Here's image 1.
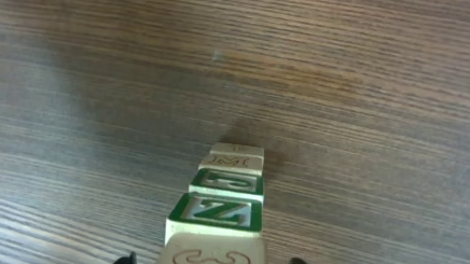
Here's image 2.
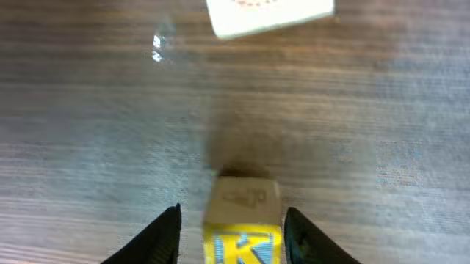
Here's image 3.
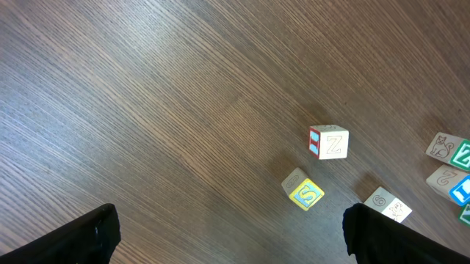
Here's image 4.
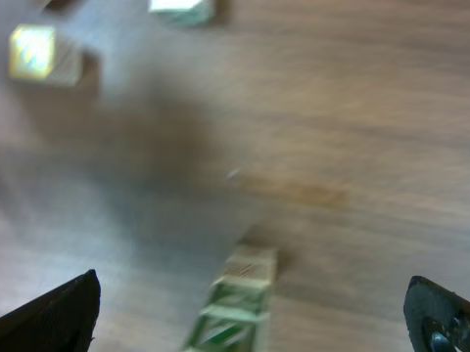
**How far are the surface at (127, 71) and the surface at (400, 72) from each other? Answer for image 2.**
About 10.9 cm

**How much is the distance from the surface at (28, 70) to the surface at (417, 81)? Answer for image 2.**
About 16.1 cm

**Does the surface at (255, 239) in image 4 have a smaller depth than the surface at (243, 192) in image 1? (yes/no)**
No

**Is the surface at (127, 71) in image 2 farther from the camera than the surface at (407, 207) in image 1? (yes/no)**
No

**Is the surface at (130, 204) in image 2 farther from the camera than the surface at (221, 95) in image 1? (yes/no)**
No

